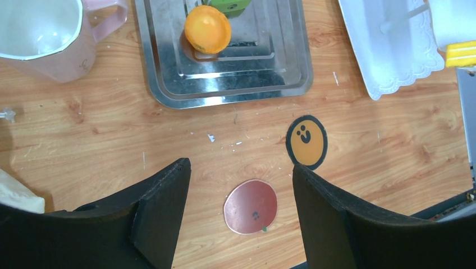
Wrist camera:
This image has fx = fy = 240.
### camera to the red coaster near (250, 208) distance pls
approx. 14.2 in

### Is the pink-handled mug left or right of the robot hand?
left

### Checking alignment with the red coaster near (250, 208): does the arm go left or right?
right

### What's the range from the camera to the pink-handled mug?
approx. 10.5 in

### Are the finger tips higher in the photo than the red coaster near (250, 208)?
yes

